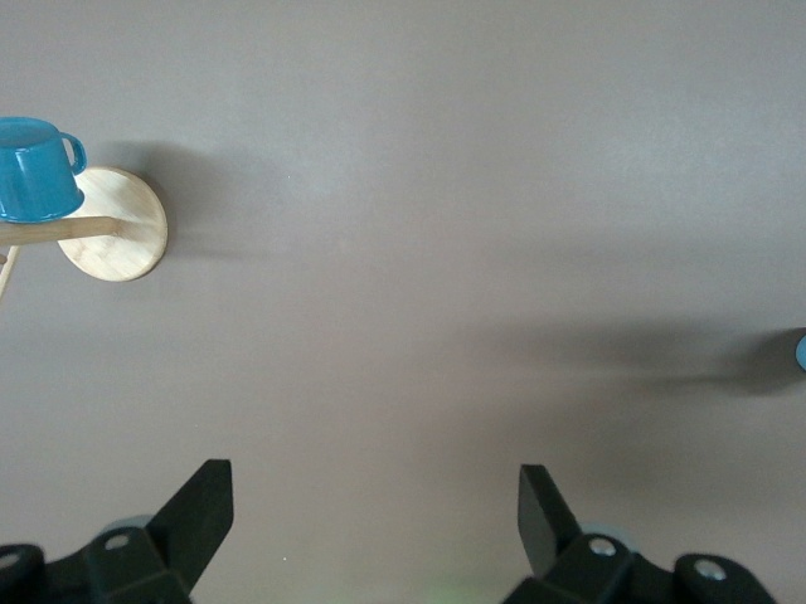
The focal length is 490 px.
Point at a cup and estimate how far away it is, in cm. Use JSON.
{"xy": [40, 191], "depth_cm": 41.9}
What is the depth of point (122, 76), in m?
0.531
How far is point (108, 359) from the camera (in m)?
0.605
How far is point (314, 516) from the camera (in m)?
0.642
